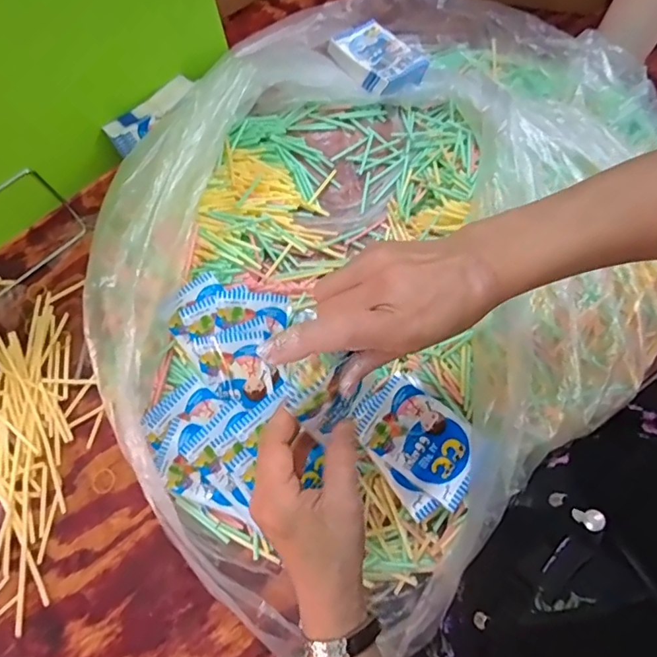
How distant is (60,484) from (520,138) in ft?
1.81

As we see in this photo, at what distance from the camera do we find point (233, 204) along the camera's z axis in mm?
532

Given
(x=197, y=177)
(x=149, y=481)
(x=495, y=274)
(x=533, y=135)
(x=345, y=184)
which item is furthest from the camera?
(x=345, y=184)

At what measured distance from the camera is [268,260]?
54.5 cm

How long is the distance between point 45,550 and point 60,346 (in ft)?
0.63

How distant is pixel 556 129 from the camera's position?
1.655 ft

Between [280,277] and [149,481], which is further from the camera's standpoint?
[280,277]

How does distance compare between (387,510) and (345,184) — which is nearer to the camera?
(387,510)

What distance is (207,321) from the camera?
1.545 feet

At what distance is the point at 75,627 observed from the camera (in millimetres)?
463

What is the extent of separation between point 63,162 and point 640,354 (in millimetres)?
710

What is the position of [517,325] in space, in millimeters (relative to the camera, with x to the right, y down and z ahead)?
(168, -3, 454)

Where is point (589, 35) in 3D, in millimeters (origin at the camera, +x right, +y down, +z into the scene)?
(283, -316, 532)

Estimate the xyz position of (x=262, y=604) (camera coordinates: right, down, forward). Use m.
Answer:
(-0.053, 0.222, 0.426)

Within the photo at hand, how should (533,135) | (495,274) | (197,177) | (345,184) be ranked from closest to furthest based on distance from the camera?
(495,274) < (197,177) < (533,135) < (345,184)

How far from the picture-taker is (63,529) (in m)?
0.48

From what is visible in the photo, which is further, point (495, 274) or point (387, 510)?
point (387, 510)

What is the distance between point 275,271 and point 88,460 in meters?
0.26

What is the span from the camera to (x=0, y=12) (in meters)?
0.52

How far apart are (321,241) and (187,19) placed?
0.921ft

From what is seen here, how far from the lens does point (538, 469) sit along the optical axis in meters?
0.45

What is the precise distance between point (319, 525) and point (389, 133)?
0.45m

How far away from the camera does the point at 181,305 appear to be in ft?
1.57
